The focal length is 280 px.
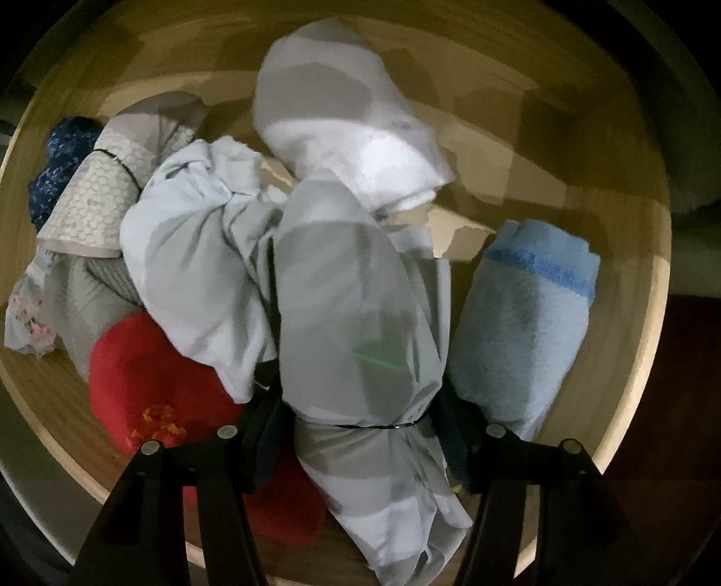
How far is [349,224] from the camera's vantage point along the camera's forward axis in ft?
0.286

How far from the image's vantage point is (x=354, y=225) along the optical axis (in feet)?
0.287

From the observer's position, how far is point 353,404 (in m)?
0.085

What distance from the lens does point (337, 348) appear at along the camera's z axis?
0.285ft

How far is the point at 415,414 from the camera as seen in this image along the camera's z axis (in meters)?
0.088

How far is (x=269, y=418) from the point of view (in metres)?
0.083

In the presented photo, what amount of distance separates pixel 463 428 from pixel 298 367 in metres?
0.057

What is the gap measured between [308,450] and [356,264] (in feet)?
0.217

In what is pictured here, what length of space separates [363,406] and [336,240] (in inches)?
2.13

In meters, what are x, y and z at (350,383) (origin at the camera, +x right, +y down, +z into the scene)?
(-0.003, 0.025, 0.086)

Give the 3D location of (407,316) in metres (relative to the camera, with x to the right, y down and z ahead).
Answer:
(0.016, 0.004, 0.088)

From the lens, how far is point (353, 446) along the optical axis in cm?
8.5

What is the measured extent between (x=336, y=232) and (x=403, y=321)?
3.5 cm

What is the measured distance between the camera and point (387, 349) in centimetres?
8.6
